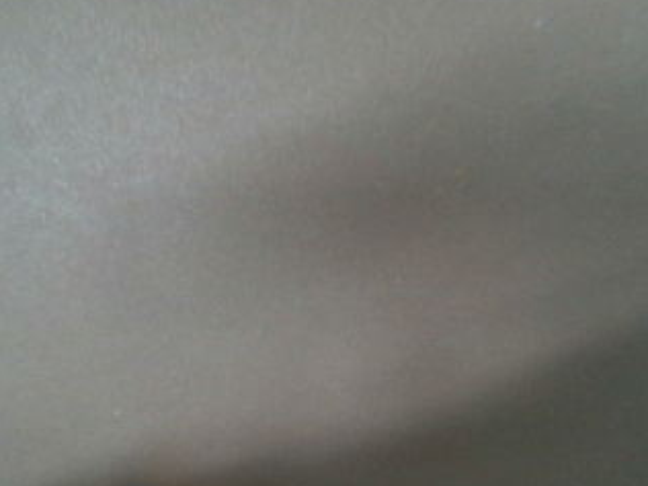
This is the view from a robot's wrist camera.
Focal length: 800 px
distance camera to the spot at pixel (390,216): 17.0 centimetres.
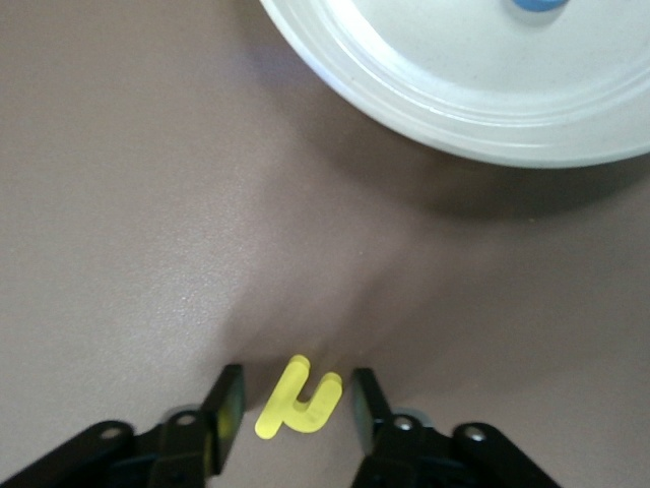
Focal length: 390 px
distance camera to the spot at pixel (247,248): 15.2 centimetres.
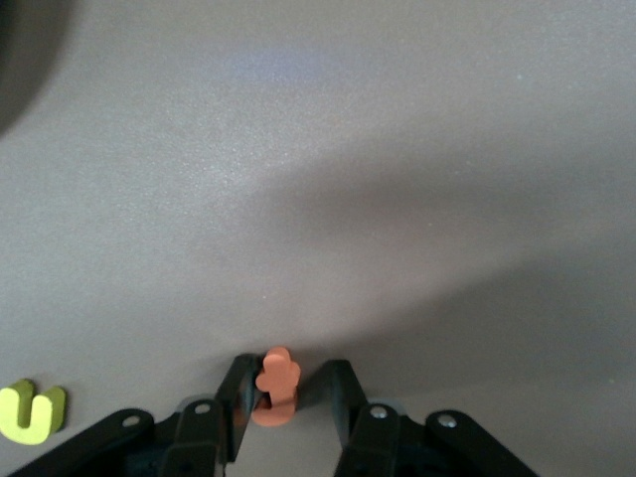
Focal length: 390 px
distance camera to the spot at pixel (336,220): 14.4 centimetres.
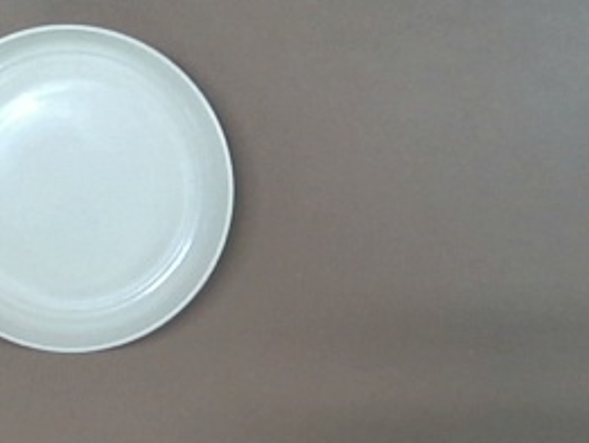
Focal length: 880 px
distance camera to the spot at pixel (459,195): 58.1 centimetres.
